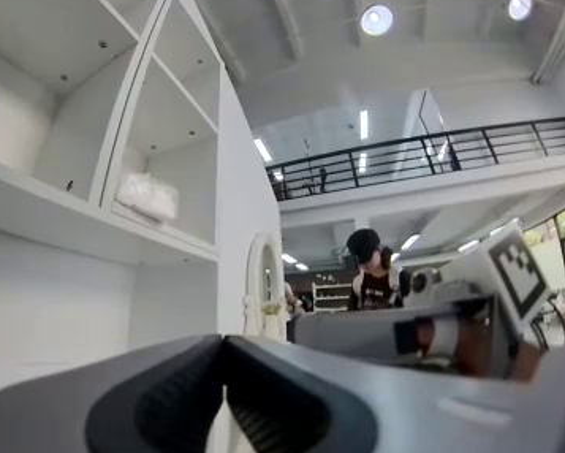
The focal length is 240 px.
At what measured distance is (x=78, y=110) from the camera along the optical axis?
0.282 m

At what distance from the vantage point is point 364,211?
3.970 metres

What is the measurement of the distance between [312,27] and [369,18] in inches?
43.95

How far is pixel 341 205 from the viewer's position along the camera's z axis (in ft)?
13.368

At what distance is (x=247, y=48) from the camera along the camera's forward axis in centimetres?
427.6

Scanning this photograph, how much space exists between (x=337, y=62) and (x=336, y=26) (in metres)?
0.808

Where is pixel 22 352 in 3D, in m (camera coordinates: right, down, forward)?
(-0.417, 0.230, 0.225)

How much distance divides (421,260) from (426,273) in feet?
22.596

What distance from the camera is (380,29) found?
149.86 inches

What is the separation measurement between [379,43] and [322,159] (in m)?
2.745

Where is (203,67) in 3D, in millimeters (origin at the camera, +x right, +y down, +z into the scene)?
(-231, -521, 651)

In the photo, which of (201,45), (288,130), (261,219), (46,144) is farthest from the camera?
(288,130)

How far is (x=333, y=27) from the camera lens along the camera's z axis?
4035mm

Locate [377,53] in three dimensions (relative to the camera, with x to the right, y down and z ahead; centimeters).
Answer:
(220.0, -356.6, 444.2)

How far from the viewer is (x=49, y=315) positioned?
0.289 metres

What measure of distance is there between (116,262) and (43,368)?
0.908ft

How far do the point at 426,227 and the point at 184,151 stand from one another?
5453mm

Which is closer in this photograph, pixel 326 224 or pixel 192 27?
pixel 192 27

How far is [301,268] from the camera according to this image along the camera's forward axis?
611.8cm

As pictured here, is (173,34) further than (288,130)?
No

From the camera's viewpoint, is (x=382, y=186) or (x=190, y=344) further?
(x=382, y=186)

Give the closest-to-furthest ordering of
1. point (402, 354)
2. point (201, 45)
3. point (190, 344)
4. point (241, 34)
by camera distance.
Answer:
point (190, 344), point (402, 354), point (201, 45), point (241, 34)

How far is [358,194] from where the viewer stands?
4024 millimetres
